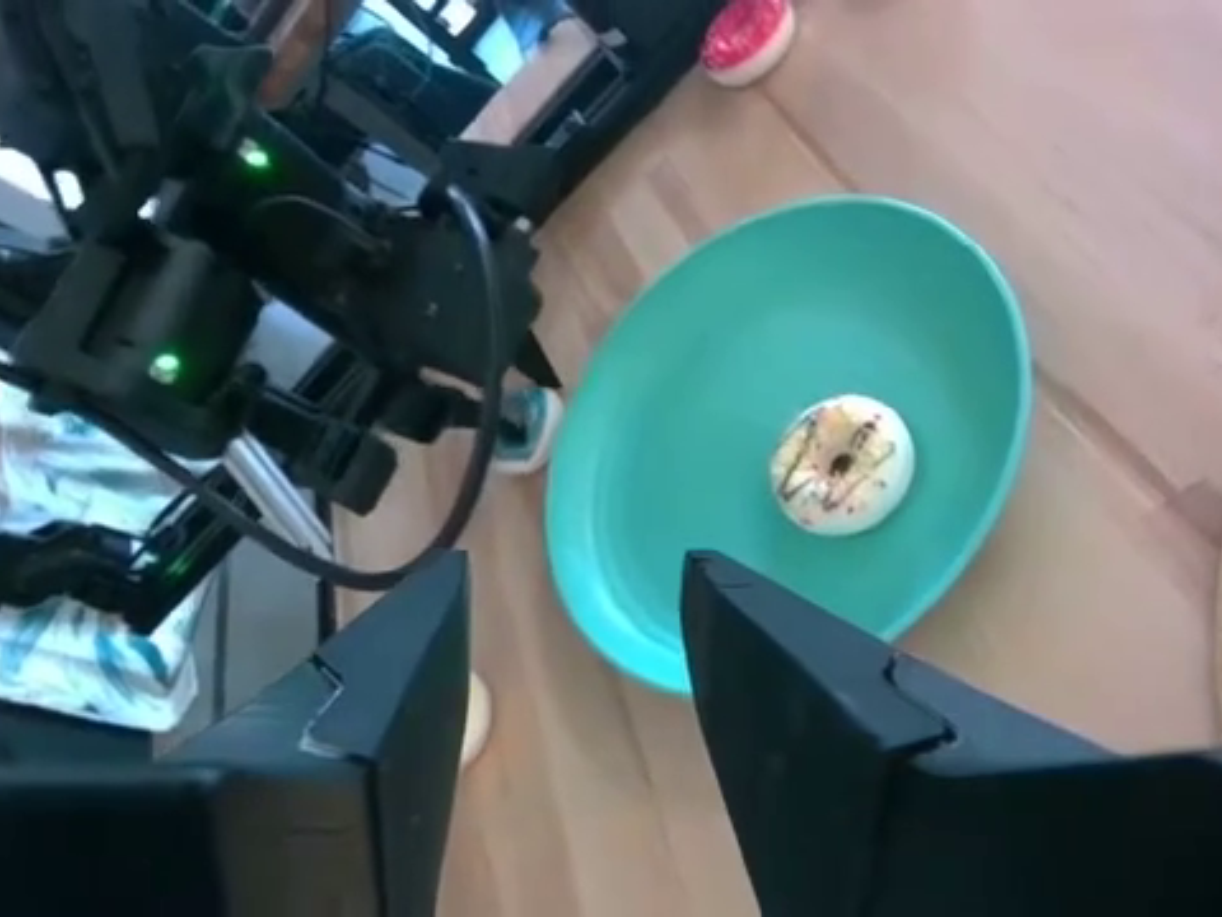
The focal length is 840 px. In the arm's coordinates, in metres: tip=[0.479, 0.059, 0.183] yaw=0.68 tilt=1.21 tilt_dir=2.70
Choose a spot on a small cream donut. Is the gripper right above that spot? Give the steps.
Small cream donut: pixel (841, 462)
Going straight down, the gripper lands at: (1106, 820)
Offset right in the picture ≈ -0.028 m
Offset up in the picture ≈ 0.112 m
Picture right, in the arm's axes = (cos(yaw), sin(yaw)) = (cos(0.68), sin(0.68)) = (0.778, 0.629)
Picture up, in the arm's axes = (-sin(yaw), cos(yaw)) = (-0.629, 0.778)
Move = offset right × picture right + offset up × picture up = -0.028 × (0.778, 0.629) + 0.112 × (-0.629, 0.778) = (-0.092, 0.070) m
New position = tip + move = (0.479, 0.059) + (-0.092, 0.070) = (0.387, 0.129) m
Length of the move = √((-0.092)² + 0.070²) = 0.116 m
Lined up (within 0.02 m)? 0.116 ≥ 0.02, so no
